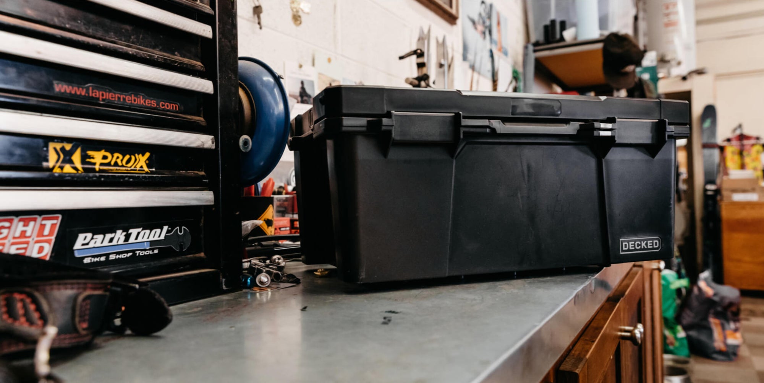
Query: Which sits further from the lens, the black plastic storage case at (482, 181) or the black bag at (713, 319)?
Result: the black bag
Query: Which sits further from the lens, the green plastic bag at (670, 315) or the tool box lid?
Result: the green plastic bag
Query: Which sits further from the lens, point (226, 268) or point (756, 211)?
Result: point (756, 211)
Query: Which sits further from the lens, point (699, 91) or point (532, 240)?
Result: point (699, 91)
